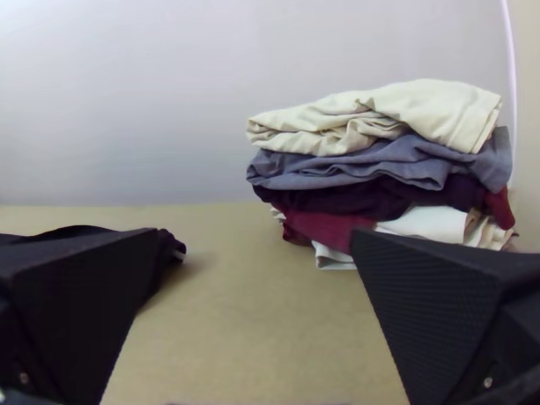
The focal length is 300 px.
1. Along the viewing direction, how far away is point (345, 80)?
56.2 centimetres
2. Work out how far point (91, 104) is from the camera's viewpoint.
60.3 centimetres
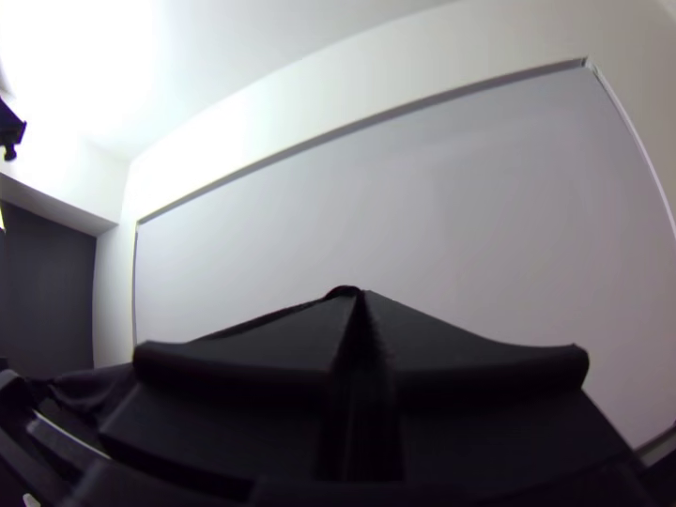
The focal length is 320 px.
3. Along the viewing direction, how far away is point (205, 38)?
89.3 centimetres
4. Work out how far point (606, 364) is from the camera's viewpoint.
49.8 centimetres
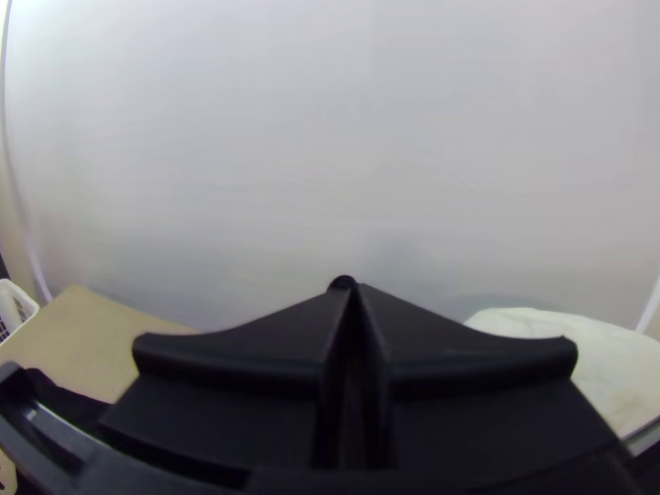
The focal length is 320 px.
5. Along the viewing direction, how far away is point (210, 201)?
51.6 centimetres
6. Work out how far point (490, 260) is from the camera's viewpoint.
46.5 centimetres
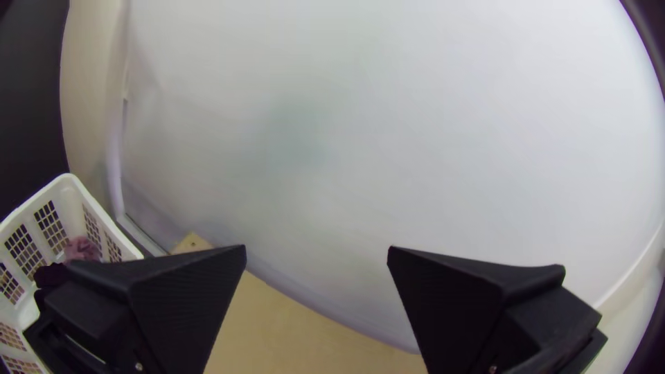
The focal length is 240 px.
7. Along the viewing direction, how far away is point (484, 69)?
24.0 centimetres
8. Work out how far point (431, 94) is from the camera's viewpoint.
28.9 centimetres
